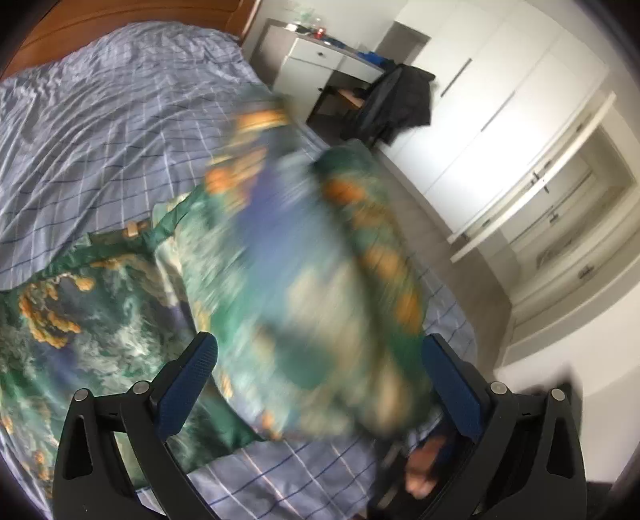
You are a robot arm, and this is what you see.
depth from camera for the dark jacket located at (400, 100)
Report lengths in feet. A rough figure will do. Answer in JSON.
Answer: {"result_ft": 5}
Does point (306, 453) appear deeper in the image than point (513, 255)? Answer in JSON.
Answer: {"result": false}
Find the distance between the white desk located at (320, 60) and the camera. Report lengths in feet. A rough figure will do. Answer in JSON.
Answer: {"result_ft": 4}
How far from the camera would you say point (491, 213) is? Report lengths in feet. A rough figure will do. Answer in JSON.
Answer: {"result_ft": 5}
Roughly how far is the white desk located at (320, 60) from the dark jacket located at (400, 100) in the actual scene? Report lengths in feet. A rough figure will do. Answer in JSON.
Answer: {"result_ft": 2}
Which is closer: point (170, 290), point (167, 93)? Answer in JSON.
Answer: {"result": "point (170, 290)"}
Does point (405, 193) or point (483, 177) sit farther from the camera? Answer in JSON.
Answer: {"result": "point (405, 193)"}
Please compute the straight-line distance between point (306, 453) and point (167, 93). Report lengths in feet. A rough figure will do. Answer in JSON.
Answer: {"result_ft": 3}
